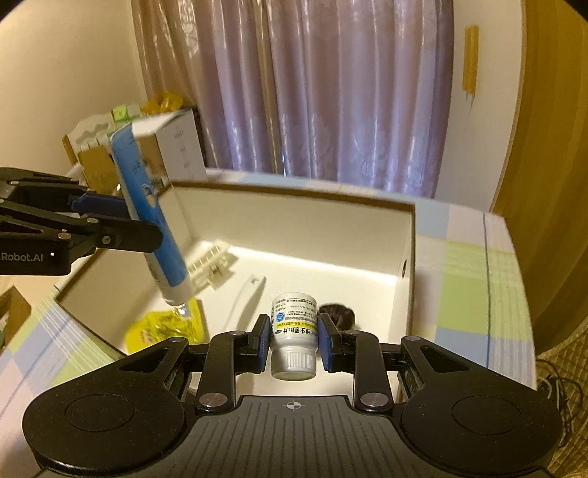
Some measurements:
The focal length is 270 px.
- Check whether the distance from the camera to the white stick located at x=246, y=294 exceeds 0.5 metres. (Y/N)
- N
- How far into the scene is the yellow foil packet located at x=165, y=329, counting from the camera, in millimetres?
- Its depth is about 300 millimetres.
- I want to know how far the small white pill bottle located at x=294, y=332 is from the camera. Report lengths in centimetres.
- The camera is 12.5 centimetres from the small white pill bottle located at x=294, y=332.
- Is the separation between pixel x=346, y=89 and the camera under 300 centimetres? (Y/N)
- Y
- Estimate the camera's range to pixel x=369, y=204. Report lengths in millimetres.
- Roughly 294 millimetres from the viewpoint.
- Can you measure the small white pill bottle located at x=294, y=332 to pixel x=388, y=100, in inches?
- Around 51.3 inches.
